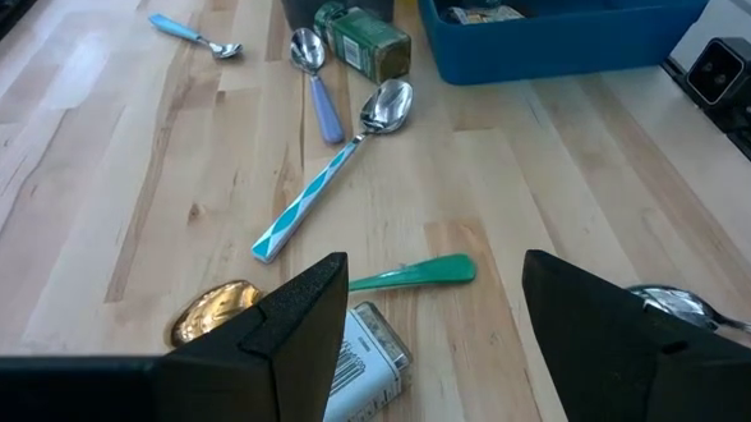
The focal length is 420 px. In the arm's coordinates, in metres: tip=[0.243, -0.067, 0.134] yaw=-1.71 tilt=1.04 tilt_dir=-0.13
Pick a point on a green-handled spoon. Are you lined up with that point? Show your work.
Green-handled spoon: pixel (448, 269)
Where the gripper would land if lowered vertically: (425, 407)
Gap right in the image: about 0.018 m
Gap up in the image: about 0.081 m
Image right, in the arm's axes = (cos(yaw), sin(yaw)) = (cos(-1.71), sin(-1.71)) = (-0.139, -0.990)
Image up, in the arm's axes = (-sin(yaw), cos(yaw)) = (0.990, -0.139)
Move = gap right * image right + gap up * image up = 0.018 * (-0.139, -0.990) + 0.081 * (0.990, -0.139) = (0.078, -0.029) m
Goal = tip + move = (0.243, -0.067) + (0.078, -0.029) = (0.321, -0.096) m
Distance to move = sqrt(0.078^2 + (-0.029)^2) = 0.083 m
Lined up (within 0.02 m)? 0.083 >= 0.02, so no
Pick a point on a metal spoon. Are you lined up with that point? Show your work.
Metal spoon: pixel (386, 109)
Where the gripper would land if lowered vertically: (425, 407)
Gap right in the image: about -0.026 m
Gap up in the image: about 0.234 m
Image right, in the arm's axes = (cos(yaw), sin(yaw)) = (cos(-1.71), sin(-1.71)) = (-0.139, -0.990)
Image up, in the arm's axes = (-sin(yaw), cos(yaw)) = (0.990, -0.139)
Move = gap right * image right + gap up * image up = -0.026 * (-0.139, -0.990) + 0.234 * (0.990, -0.139) = (0.235, -0.007) m
Goal = tip + move = (0.243, -0.067) + (0.235, -0.007) = (0.478, -0.074) m
Distance to move = sqrt(0.235^2 + (-0.007)^2) = 0.235 m
Lined up (within 0.02 m)? 0.235 >= 0.02, so no
